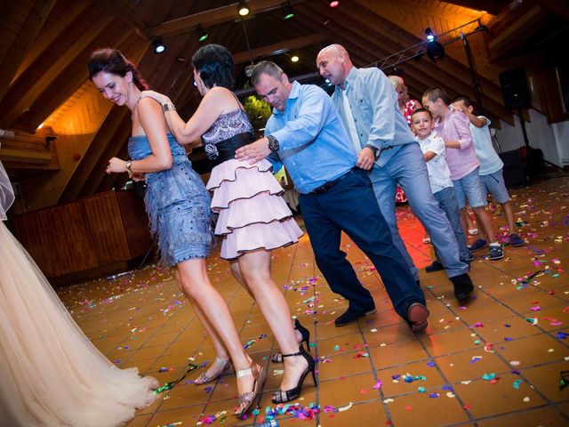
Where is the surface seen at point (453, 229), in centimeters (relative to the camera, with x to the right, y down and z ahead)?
(126, 12, 329)

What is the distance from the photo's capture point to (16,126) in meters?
8.05

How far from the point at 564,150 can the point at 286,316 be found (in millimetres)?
10053

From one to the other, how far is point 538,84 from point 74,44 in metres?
9.45

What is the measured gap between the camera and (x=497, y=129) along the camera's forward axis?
456 inches

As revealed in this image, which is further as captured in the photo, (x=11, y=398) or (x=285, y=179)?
(x=285, y=179)

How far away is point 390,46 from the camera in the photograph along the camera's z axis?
1051 cm

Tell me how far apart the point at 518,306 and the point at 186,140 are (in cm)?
191

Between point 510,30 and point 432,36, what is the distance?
1441mm

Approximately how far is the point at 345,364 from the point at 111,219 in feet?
25.2

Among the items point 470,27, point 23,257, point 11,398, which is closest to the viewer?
point 11,398

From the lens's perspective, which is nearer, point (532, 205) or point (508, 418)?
point (508, 418)

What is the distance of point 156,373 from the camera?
2.64 m

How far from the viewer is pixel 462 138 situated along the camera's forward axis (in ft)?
11.6

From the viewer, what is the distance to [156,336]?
3473mm

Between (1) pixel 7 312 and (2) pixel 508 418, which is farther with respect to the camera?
(1) pixel 7 312

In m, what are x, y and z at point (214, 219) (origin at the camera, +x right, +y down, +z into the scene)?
(-0.37, 0.03, 2.32)

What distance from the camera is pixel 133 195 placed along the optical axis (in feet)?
32.6

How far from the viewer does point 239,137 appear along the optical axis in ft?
6.63

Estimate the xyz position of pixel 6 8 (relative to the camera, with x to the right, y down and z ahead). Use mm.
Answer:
(-3452, -2546, 5480)

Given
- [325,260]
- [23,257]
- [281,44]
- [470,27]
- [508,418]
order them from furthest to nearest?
[281,44], [470,27], [325,260], [23,257], [508,418]

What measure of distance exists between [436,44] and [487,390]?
27.7 feet

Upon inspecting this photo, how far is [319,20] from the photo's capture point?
11164 millimetres
